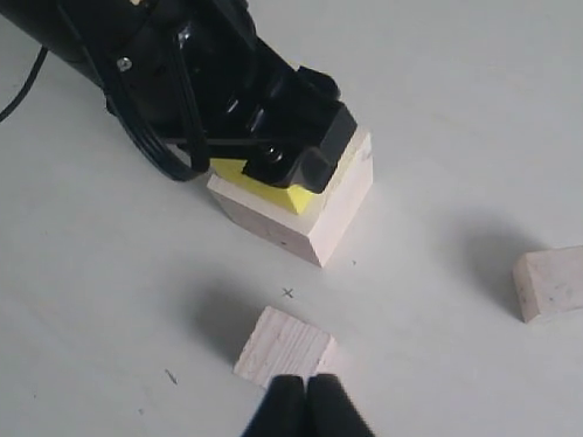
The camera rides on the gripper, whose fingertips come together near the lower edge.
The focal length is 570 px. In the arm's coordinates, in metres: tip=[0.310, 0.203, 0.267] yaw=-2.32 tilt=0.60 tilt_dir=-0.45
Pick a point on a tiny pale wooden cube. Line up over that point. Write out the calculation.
Tiny pale wooden cube: at (555, 279)
Where the gripper would land: (371, 394)
Gap right in the image ~ 0.116 m
Gap up in the image ~ 0.074 m
Image right, in the arm's axes = (cos(yaw), sin(yaw)) = (cos(-2.32), sin(-2.32)) = (-0.681, -0.732)
Image up, in the arm's axes = (-sin(yaw), cos(yaw)) = (0.732, -0.681)
Move = gap right * image right + gap up * image up = 0.116 * (-0.681, -0.732) + 0.074 * (0.732, -0.681) = (-0.025, -0.135) m
Goal = tip + move = (0.310, 0.203) + (-0.025, -0.135) = (0.285, 0.068) m
Length of the move = sqrt((-0.025)**2 + (-0.135)**2) = 0.137 m
Lined up before the move (within 0.02 m)? 0.137 >= 0.02, so no
